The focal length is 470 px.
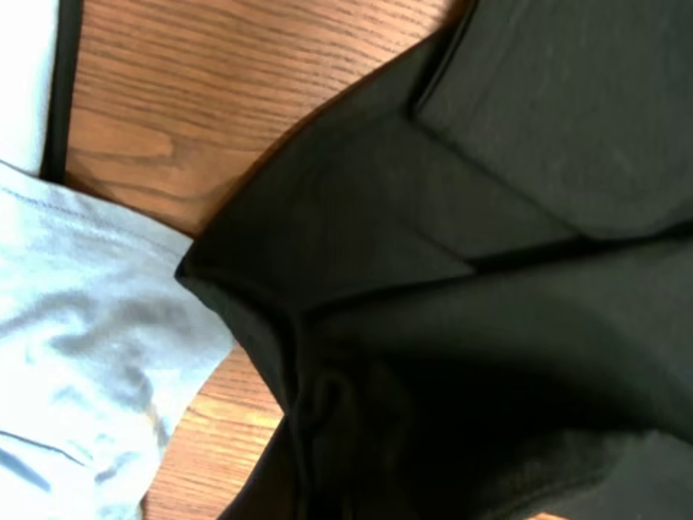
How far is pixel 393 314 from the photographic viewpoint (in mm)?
226

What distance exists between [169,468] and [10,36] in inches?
8.45

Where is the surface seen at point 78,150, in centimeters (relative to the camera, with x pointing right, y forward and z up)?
(-11.4, 19.4, 4.6)

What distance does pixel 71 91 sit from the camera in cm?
18.6

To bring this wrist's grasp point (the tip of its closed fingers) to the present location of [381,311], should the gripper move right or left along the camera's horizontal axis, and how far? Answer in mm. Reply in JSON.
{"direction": "right", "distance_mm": 22}

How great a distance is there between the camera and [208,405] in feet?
0.780

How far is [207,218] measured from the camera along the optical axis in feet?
0.679

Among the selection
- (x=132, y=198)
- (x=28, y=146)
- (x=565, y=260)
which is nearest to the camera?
(x=28, y=146)

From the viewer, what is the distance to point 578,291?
0.759 feet

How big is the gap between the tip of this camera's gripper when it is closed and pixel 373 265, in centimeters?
13.1

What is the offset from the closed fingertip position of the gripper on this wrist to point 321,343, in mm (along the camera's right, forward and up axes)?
(-7, 129, -6)

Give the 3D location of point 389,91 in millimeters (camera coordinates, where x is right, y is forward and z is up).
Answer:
(17, 195, 70)

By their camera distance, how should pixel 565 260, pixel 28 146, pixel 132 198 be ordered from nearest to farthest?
pixel 28 146 < pixel 132 198 < pixel 565 260

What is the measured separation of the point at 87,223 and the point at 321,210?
0.331ft

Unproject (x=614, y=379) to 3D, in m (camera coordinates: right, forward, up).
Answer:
(0.139, 0.249, -0.062)

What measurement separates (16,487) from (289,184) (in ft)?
0.680

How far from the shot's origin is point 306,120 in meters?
0.196

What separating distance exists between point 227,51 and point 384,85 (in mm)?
65

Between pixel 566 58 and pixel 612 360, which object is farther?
pixel 612 360

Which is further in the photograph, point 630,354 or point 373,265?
point 630,354

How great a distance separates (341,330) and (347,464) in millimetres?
158

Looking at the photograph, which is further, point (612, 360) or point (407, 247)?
point (612, 360)

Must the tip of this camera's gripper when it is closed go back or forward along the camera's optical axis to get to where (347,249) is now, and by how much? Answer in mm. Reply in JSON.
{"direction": "forward", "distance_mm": 122}

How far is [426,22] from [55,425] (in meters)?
0.247

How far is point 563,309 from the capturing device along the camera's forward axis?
23.4 cm

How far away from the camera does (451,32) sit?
188mm

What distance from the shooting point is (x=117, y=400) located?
0.217 meters
